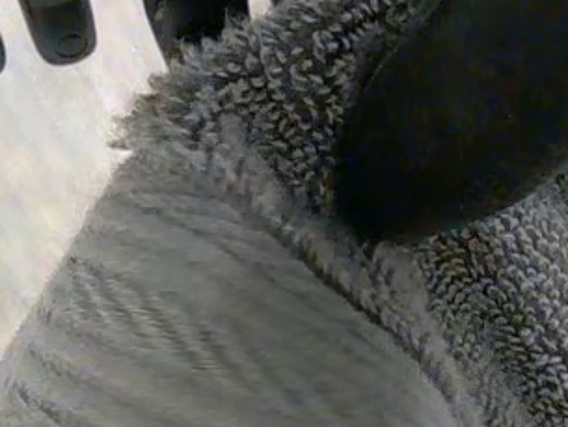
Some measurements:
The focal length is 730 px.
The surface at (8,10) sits 522 millimeters from the camera.
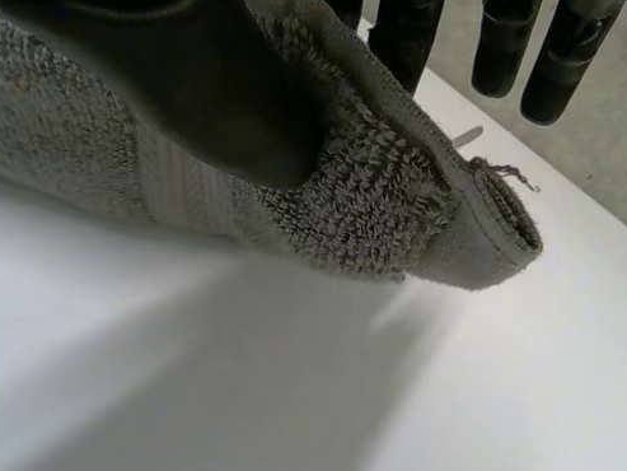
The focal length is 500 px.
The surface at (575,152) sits 585 millimeters from the camera.
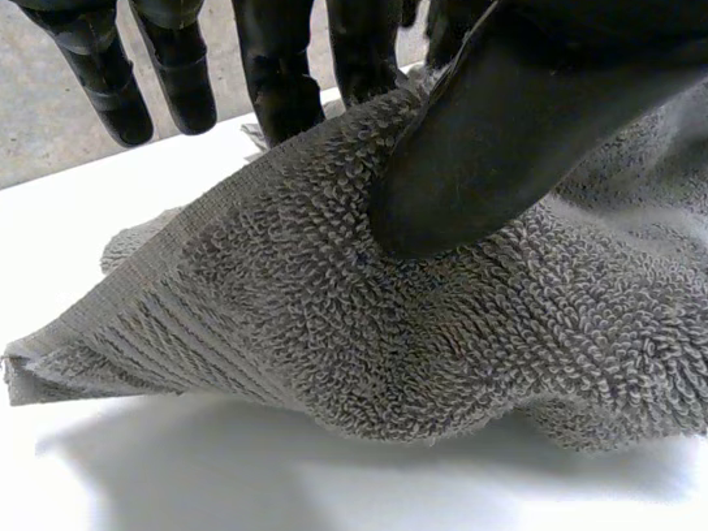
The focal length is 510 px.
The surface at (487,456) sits 151 millimeters from the camera.
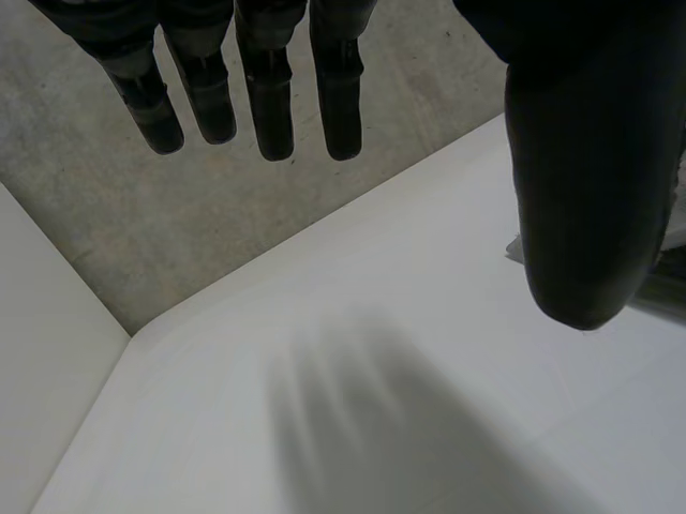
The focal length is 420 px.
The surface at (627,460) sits 145 millimeters from the camera.
